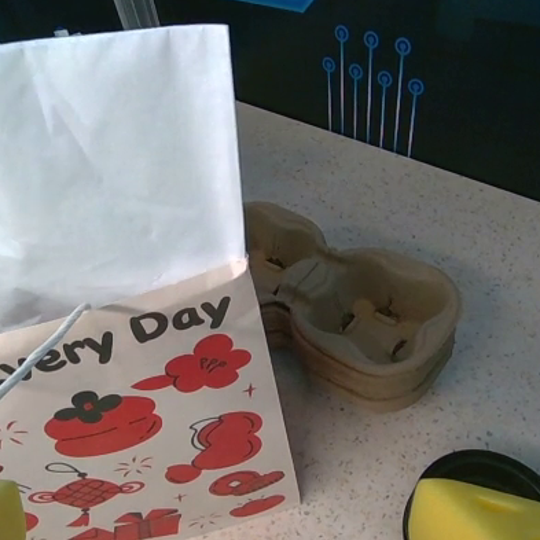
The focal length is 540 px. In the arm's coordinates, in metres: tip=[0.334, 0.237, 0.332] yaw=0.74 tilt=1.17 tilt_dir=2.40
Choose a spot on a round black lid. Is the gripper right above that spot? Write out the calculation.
Round black lid: pixel (481, 469)
Going straight down, the gripper lands: below the picture
Error right in the picture ≈ 0.122 m
Error up in the picture ≈ 0.109 m
Picture right, in the arm's axes = (cos(yaw), sin(yaw)) = (cos(0.74), sin(0.74)) = (0.738, 0.674)
Picture up, in the arm's axes = (-sin(yaw), cos(yaw)) = (-0.674, 0.738)
Move = error right × picture right + error up × picture up = 0.122 × (0.738, 0.674) + 0.109 × (-0.674, 0.738) = (0.017, 0.163) m
New position = tip + move = (0.334, 0.237) + (0.017, 0.163) = (0.351, 0.400) m
Length of the move = √(0.017² + 0.163²) = 0.164 m
Lined up (within 0.02 m)? 0.164 ≥ 0.02, so no
